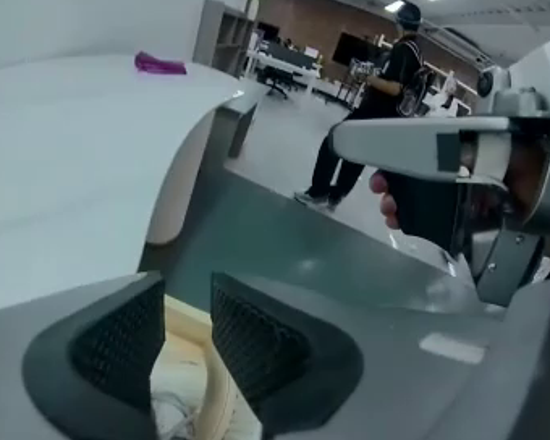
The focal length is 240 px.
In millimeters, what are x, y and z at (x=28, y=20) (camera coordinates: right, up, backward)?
(-592, 493, -259)

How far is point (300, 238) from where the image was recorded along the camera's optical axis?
1.56 m

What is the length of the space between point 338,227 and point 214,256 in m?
0.97

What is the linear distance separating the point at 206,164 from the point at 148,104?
1.30 meters

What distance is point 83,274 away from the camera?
17.0cm

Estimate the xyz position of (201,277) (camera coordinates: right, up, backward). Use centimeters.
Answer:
(-31.7, -26.9, -108.9)

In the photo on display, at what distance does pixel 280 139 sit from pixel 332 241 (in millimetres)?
1748

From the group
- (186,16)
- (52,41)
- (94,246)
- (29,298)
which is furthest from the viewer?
(186,16)

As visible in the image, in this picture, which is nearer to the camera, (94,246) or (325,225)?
(94,246)

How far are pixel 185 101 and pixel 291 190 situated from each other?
182.5cm

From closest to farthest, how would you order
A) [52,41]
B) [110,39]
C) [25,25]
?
1. [25,25]
2. [52,41]
3. [110,39]

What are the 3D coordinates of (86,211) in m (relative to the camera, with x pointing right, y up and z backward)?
(-0.194, 0.000, -0.207)

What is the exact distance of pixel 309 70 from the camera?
3.90 meters

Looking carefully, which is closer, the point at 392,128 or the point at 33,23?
the point at 392,128

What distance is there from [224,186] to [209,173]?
0.469ft

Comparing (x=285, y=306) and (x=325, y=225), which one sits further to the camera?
(x=325, y=225)

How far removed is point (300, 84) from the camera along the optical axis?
18.385 ft

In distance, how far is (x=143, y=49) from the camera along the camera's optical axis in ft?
2.58

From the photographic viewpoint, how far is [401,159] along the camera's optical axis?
0.14m

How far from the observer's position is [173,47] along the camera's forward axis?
3.332ft

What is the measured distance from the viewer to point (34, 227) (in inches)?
6.45

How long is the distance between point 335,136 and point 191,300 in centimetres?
100.4

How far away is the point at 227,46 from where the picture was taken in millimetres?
1468
